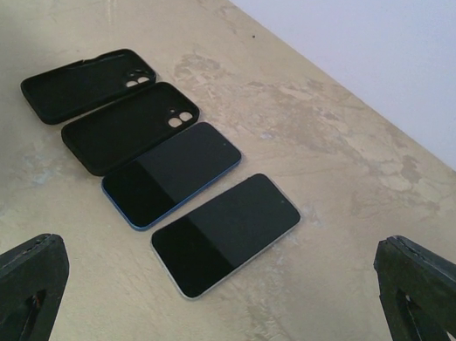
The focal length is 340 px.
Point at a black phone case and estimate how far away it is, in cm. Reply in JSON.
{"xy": [59, 94], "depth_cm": 40.4}
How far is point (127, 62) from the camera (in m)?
0.464
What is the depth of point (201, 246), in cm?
31.8
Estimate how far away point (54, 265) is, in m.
0.090
